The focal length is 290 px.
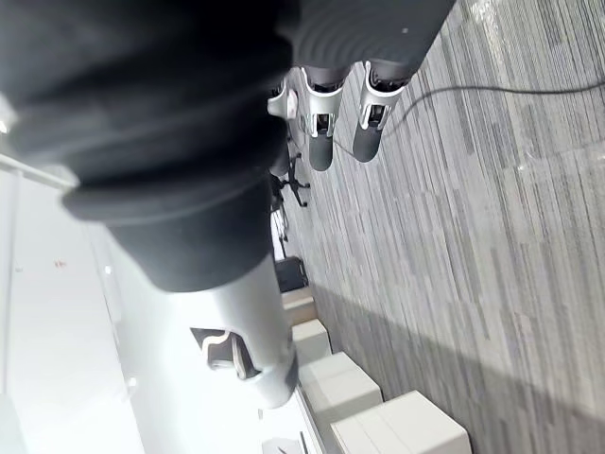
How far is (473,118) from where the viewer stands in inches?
34.88

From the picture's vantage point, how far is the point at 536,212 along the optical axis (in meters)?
0.77

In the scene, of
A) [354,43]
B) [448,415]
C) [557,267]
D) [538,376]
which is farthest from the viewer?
[448,415]

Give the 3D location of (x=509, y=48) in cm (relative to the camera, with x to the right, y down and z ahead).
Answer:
(55.6, -49.1, 72.8)

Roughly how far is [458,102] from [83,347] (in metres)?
2.87

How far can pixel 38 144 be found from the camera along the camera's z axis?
4.7 cm

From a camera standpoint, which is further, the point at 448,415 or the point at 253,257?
the point at 448,415

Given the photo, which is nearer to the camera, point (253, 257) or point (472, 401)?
point (253, 257)

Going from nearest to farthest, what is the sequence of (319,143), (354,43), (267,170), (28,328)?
(267,170)
(354,43)
(319,143)
(28,328)

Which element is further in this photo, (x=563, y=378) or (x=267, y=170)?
(x=563, y=378)

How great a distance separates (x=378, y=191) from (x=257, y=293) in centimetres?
153.3

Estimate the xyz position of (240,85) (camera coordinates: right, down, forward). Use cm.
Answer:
(-0.9, -2.6, 4.9)

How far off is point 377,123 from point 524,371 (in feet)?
3.76

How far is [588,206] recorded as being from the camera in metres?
0.65

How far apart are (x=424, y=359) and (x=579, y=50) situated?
136.3cm

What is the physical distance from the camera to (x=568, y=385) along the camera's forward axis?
0.79 m

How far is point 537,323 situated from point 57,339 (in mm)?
2889

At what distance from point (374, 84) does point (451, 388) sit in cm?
156.7

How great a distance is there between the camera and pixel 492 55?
0.78 meters

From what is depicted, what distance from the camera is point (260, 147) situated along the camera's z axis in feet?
0.18

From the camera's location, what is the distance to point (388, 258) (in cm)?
157.6

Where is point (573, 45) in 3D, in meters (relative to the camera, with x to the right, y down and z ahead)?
(0.600, -0.415, 0.594)

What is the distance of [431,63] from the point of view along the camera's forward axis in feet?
3.23
